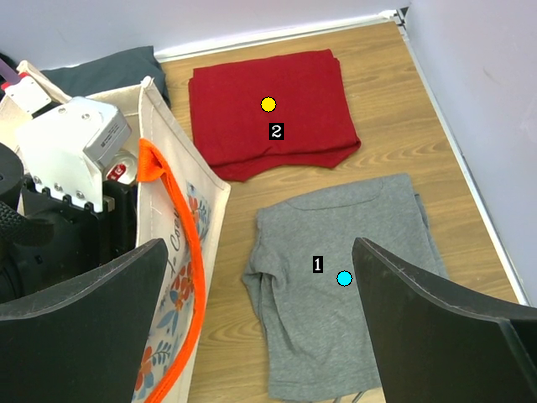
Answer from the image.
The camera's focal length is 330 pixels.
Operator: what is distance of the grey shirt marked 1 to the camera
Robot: 43.2 cm
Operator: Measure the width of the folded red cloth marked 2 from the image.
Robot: 27.0 cm
